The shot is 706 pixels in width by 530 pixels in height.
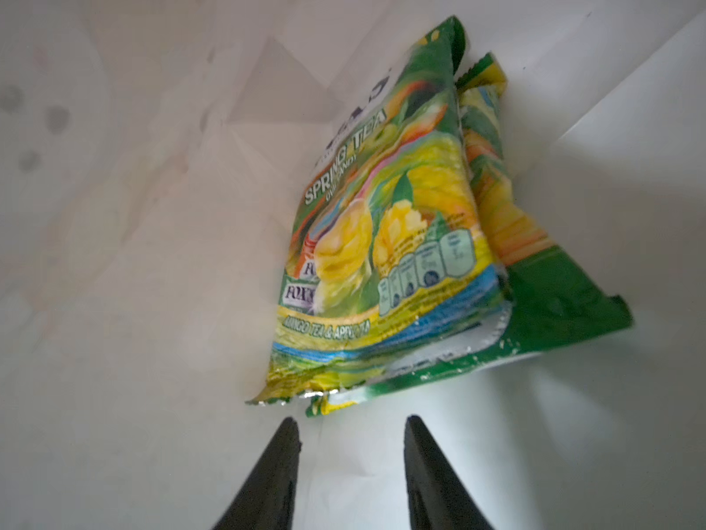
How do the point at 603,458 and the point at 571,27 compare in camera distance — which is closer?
the point at 603,458

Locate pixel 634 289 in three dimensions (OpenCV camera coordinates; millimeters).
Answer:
(103, 8, 109)

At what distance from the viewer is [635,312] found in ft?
0.354

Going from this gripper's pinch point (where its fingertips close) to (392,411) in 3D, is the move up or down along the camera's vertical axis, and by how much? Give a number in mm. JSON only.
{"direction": "down", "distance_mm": 34}

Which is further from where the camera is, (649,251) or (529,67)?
(529,67)

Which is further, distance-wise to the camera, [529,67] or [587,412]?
[529,67]

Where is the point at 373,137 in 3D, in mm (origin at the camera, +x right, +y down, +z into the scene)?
(11, -61, 152)

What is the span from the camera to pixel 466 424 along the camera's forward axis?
147mm

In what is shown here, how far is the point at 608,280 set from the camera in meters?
0.114

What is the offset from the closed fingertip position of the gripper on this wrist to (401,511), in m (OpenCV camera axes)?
(0.029, 0.079, 0.072)

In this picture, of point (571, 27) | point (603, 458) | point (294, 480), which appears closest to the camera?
point (294, 480)

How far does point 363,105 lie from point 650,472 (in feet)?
0.635

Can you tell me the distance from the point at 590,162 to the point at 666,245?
40 millimetres

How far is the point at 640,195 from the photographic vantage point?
110 millimetres

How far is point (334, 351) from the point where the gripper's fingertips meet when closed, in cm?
5.0

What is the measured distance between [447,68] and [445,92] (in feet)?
0.047

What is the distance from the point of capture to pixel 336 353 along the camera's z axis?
0.141 m

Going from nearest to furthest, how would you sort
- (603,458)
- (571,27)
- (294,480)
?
1. (294,480)
2. (603,458)
3. (571,27)

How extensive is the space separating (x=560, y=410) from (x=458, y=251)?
0.081 meters

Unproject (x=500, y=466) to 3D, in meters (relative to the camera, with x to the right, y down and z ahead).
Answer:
(0.066, 0.084, 0.133)

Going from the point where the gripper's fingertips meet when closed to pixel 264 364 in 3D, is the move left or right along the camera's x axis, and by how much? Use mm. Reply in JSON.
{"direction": "left", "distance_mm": 54}

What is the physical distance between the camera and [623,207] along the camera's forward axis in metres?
0.113

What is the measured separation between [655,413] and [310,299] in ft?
0.476

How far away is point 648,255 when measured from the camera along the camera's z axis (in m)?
0.107

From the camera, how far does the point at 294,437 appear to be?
8.7 centimetres

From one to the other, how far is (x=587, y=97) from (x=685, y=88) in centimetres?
2.9

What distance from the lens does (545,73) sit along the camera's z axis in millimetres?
141
